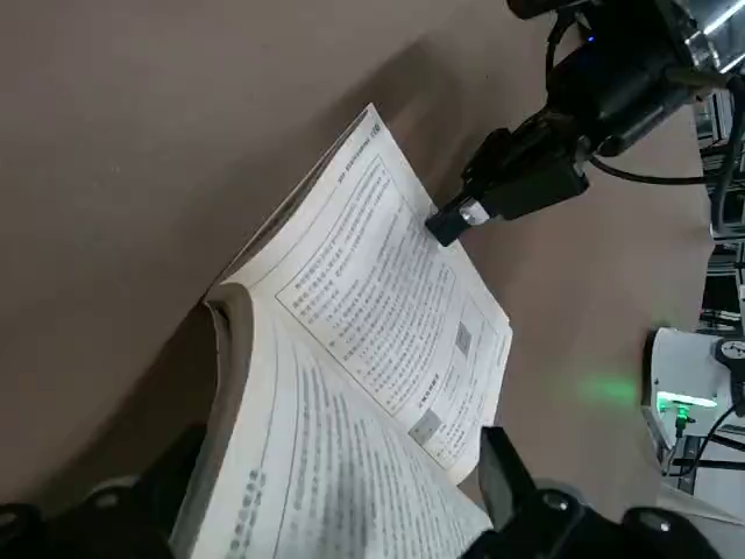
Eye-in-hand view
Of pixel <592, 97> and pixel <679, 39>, pixel <592, 97> is lower.
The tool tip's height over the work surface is 9.8 centimeters.
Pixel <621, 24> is 12.6 centimeters above the work surface.
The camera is 21.6 centimeters above the work surface.
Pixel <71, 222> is 0.0 centimeters above the work surface.
